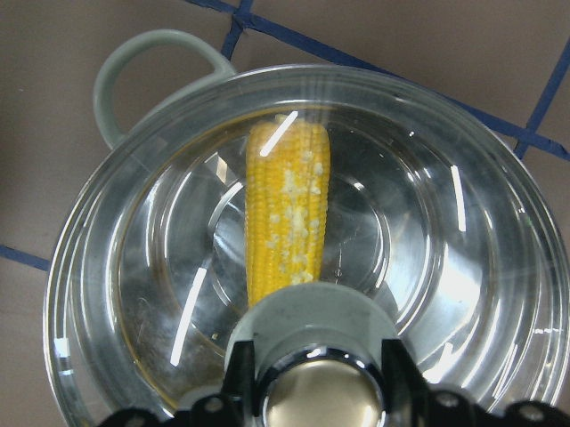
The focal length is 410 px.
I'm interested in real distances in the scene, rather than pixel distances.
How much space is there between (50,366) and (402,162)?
0.717 feet

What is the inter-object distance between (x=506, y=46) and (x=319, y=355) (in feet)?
0.94

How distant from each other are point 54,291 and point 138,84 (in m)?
0.17

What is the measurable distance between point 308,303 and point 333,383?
0.102 feet

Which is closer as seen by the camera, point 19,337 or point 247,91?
point 247,91

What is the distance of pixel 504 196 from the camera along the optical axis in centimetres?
20.8

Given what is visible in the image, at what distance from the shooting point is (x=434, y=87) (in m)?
0.31

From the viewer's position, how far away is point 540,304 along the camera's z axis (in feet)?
0.65

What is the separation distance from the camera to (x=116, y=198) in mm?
199

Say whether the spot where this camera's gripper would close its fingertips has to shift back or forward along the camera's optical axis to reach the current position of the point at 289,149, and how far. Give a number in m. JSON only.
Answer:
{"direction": "forward", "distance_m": 0.066}

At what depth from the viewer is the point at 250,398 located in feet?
0.43

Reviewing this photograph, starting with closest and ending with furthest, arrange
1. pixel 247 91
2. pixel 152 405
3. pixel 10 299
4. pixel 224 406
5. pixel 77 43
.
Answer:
pixel 224 406
pixel 247 91
pixel 152 405
pixel 77 43
pixel 10 299

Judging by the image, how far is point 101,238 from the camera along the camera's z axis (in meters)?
0.20

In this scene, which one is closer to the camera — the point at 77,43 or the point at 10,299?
the point at 77,43

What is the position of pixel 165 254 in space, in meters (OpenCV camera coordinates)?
(-0.081, 0.027, 0.278)

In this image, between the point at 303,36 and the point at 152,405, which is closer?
the point at 152,405

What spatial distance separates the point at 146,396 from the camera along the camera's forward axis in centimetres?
23.2

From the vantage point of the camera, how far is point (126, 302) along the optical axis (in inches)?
9.11

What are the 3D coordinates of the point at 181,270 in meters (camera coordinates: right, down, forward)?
(-0.073, 0.039, 0.288)

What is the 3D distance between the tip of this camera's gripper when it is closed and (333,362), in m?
0.03

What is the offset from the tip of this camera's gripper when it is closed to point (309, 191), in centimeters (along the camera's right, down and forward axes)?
(0.1, -7.1, 7.3)

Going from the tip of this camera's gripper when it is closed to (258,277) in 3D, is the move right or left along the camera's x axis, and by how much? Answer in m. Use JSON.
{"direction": "left", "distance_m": 0.029}

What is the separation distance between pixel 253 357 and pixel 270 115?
119mm

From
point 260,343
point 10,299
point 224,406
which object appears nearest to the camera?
point 224,406

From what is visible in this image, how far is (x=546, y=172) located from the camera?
0.33 meters

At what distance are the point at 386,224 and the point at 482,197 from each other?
0.09 meters

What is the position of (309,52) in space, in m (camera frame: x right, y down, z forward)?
(0.017, -0.119, 0.303)
